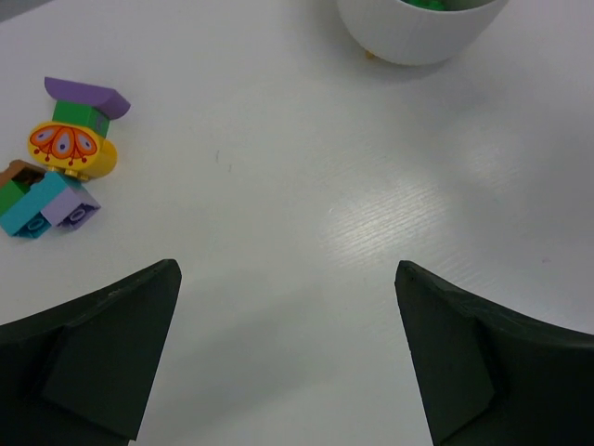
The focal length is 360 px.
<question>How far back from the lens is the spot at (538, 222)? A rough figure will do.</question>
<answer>33cm</answer>
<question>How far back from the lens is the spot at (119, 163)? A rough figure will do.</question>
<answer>34cm</answer>
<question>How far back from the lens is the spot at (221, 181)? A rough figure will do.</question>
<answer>34cm</answer>
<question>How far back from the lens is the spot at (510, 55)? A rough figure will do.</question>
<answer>35cm</answer>
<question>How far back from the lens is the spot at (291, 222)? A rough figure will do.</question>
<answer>33cm</answer>
